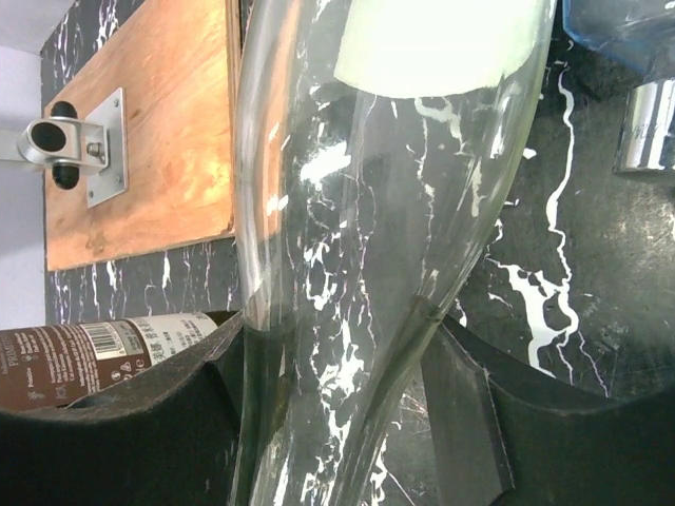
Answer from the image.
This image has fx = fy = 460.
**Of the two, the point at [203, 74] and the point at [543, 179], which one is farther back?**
the point at [203, 74]

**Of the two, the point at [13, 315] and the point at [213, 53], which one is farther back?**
the point at [13, 315]

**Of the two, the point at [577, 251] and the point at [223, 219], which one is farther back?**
the point at [223, 219]

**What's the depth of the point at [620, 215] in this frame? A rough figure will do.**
16 cm

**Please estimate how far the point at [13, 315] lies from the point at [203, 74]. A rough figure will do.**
55 cm

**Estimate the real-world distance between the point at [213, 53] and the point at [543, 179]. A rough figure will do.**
25 cm

